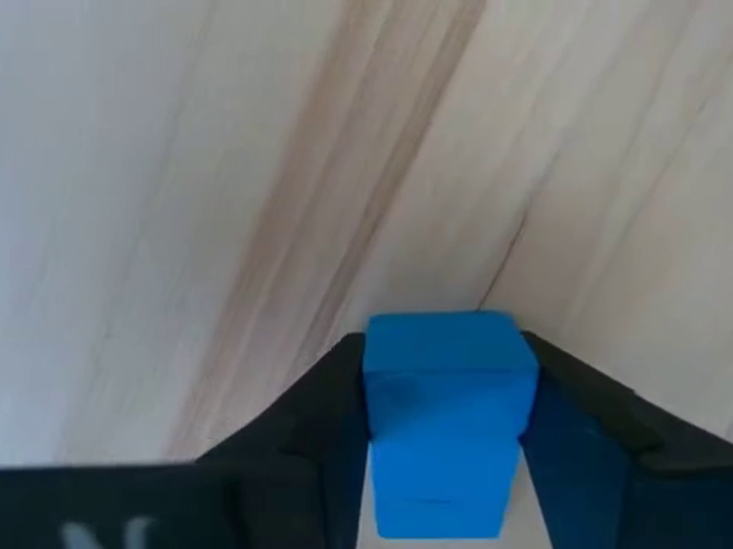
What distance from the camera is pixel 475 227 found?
9.4 centimetres

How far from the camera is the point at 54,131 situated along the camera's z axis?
0.305 ft

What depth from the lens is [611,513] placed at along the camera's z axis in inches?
2.35

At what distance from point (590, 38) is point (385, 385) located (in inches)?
2.77

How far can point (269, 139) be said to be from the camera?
0.091 meters

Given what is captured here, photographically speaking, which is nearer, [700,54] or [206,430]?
[700,54]

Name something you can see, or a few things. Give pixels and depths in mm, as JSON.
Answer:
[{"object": "blue block", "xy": [449, 412], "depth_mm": 85}]

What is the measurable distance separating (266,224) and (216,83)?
2.7 centimetres

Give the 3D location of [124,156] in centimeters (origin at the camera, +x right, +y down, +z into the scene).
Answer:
(-4.6, -2.2, 9.3)

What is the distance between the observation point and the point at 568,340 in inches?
3.92

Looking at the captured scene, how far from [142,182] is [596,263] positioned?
0.090 m

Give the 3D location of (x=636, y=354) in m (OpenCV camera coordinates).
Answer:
(0.057, 0.017, 0.100)

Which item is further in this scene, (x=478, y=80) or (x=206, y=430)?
(x=206, y=430)

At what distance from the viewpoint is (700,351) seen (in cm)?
9.9

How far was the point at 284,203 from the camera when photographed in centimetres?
9.4

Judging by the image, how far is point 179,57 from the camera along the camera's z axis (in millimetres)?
88

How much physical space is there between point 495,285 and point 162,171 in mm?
68
